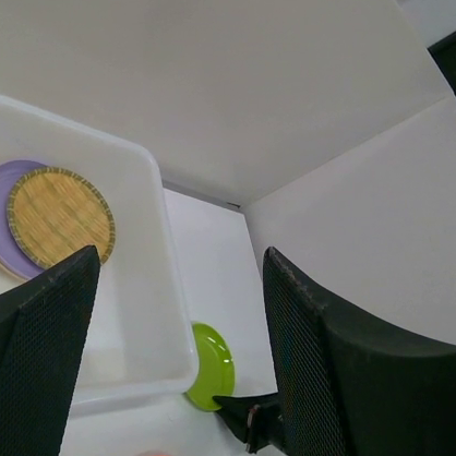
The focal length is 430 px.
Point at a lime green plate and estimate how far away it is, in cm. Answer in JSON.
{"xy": [215, 373], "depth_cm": 79.1}
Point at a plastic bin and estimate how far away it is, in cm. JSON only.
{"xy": [141, 355], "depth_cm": 65.2}
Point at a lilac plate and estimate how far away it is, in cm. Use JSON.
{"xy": [2, 178], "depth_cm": 60.5}
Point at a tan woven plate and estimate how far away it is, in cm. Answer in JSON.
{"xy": [58, 215], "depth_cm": 65.4}
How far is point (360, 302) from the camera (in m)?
0.909
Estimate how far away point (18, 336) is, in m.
0.082
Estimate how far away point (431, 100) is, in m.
0.888
